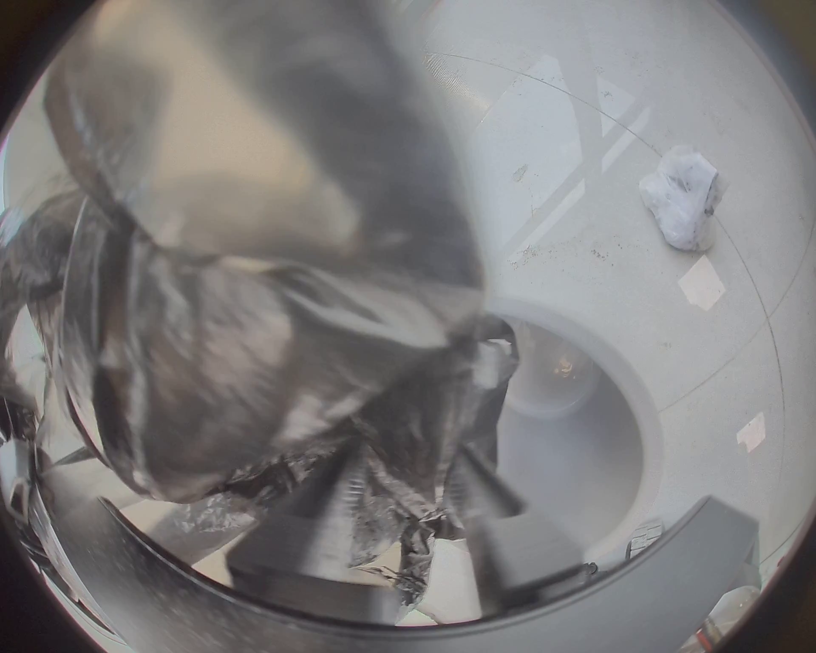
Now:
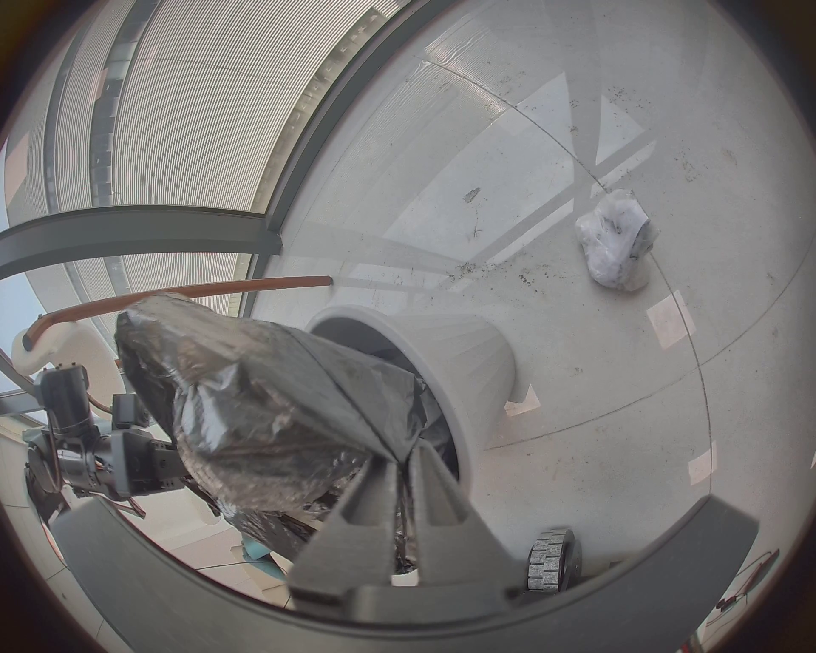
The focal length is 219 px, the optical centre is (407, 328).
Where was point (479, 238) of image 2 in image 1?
[539, 217]
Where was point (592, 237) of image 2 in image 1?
[662, 198]
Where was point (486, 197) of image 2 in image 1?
[537, 173]
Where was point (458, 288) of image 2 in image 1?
[524, 276]
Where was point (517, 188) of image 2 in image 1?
[567, 159]
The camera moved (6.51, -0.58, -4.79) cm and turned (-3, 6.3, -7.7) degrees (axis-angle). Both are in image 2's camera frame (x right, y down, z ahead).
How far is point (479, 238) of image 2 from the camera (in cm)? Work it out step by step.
Same point in image 1: (539, 217)
Lens distortion: too large to triangulate
Depth by eye ≈ 32.8 cm
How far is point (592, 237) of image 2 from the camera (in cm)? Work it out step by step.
Same point in image 1: (662, 198)
Lens distortion: too large to triangulate
Depth by eye ≈ 20.2 cm
